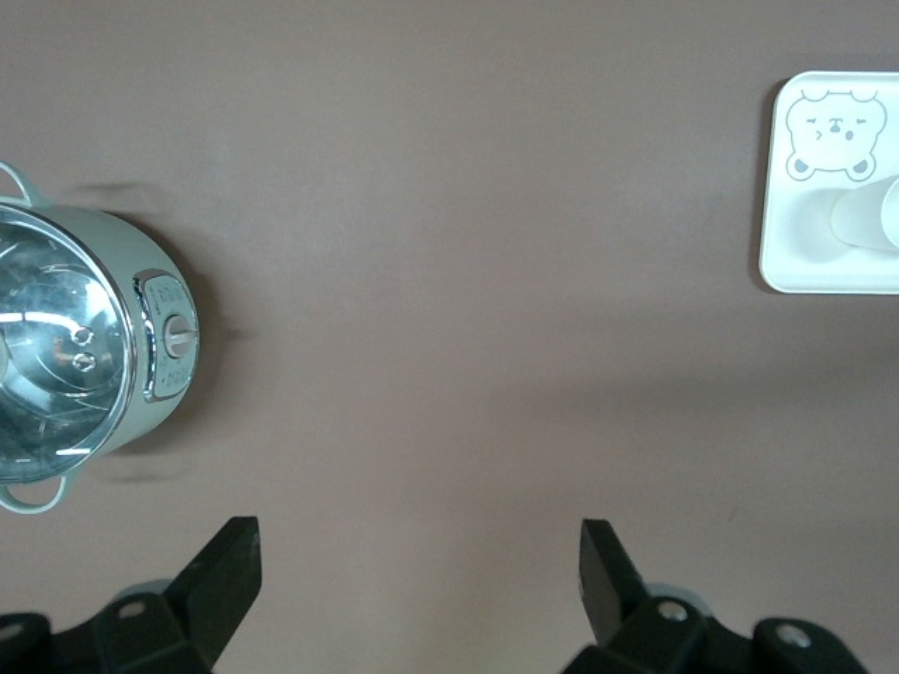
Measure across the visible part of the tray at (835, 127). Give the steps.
Real size ≈ 22.4 cm
Edge pixels: (829, 72), (829, 292)
Size in the image = 292 − 72 = 220 px
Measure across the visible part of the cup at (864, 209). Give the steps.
Real size ≈ 5.9 cm
Edge pixels: (864, 186), (864, 246)
Size in the image = 246 − 186 = 60 px
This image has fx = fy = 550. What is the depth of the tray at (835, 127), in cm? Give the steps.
Depth = focal length × real size / size in the image = 550 × 22.4 / 220 = 56.0 cm
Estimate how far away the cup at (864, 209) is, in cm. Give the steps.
Depth = focal length × real size / size in the image = 550 × 5.9 / 60 = 54.1 cm
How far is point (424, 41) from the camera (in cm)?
54.3
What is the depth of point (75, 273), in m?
0.507
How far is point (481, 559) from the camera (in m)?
0.625
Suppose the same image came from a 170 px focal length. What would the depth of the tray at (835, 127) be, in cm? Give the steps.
Depth = focal length × real size / size in the image = 170 × 22.4 / 220 = 17.3 cm
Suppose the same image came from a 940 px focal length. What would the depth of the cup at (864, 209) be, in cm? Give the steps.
Depth = focal length × real size / size in the image = 940 × 5.9 / 60 = 92.4 cm
